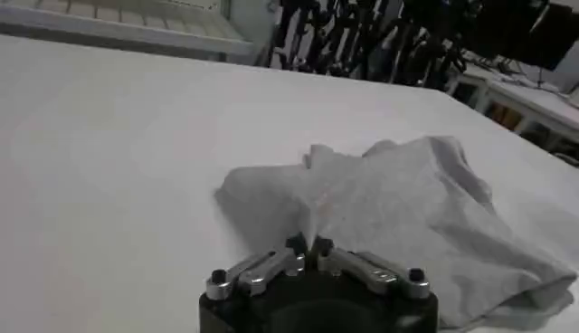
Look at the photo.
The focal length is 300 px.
**Question:** Depth of the surface at (448, 121) from the viewer?
**Answer:** 660 millimeters

**Question:** Depth of the surface at (356, 14) from the viewer?
**Answer:** 1214 millimeters

**Question:** Depth of the surface at (11, 204) from the viewer?
**Answer:** 214 millimeters

**Question:** Depth of the surface at (180, 175) from the viewer?
**Answer:** 285 millimeters

**Question:** Depth of the surface at (402, 138) from the viewer?
**Answer:** 505 millimeters

